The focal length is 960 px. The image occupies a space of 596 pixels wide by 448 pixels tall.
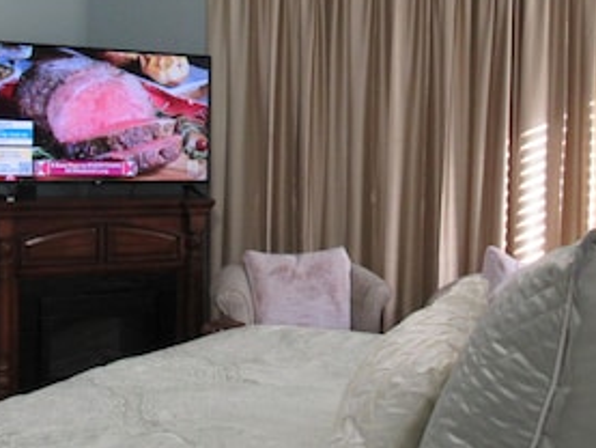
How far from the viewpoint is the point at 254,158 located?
16.0 ft

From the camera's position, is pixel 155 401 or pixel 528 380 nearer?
pixel 528 380

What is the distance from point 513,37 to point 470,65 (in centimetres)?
24

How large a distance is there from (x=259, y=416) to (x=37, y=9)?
3393 mm

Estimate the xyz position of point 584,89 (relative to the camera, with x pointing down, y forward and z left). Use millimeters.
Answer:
(-598, 4122, -1273)

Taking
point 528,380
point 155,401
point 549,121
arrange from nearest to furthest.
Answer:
point 528,380 < point 155,401 < point 549,121

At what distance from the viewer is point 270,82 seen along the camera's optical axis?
4.78m

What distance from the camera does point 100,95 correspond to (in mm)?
4583

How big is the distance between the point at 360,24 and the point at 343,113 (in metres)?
0.43

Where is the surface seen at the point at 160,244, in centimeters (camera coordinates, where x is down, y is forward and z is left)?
(9, 467, 64)

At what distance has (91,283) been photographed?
470 cm

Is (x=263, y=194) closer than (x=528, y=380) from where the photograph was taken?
No

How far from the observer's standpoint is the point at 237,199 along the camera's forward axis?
488 centimetres

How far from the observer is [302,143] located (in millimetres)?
4703

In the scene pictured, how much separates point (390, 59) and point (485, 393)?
351 cm

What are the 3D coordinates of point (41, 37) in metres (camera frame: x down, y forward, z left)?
(-0.95, 5.02, 1.29)

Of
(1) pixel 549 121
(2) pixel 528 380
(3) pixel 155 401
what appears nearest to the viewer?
(2) pixel 528 380

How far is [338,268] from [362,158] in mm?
577

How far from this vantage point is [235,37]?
4.84 metres

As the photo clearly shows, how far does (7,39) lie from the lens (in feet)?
15.9

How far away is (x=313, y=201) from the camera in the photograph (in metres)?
4.70

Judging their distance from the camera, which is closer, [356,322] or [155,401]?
[155,401]

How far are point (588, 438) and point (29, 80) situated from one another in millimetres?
3853
